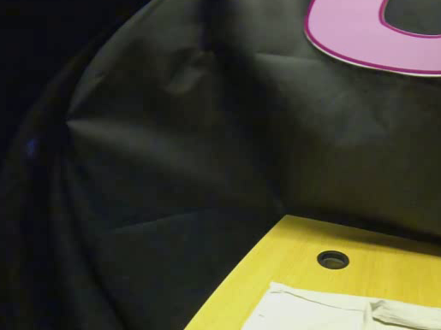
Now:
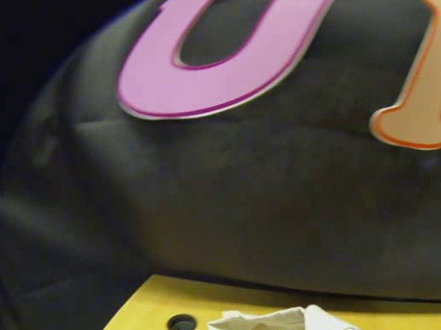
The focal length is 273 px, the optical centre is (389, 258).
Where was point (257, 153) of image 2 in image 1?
out of view
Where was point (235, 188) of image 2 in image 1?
[428, 140]
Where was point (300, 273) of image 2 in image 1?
out of view
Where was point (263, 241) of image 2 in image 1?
[436, 190]
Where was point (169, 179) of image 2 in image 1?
[361, 120]
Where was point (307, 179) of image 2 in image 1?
out of view
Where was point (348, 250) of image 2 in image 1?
out of view
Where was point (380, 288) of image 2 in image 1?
out of view
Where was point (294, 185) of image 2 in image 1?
out of view
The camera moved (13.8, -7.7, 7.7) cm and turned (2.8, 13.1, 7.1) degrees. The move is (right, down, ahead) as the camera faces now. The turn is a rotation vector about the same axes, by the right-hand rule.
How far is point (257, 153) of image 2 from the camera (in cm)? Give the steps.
In image 1: out of view, so can't triangulate
Estimated depth ~ 26.8 cm
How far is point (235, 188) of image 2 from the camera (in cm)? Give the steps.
In image 1: (428, 140)
Lens distortion: too large to triangulate
Estimated depth ~ 29.0 cm
